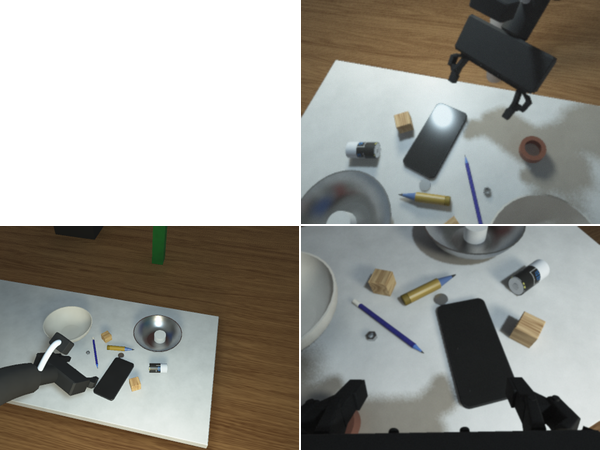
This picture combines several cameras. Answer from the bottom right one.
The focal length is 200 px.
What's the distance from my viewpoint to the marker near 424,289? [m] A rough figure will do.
0.31 m

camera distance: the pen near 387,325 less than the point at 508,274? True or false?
true

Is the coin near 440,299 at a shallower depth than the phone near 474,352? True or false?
false

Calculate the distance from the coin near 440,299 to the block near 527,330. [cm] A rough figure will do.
14 cm

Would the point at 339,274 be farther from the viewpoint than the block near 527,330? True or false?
true

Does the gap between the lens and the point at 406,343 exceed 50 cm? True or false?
false

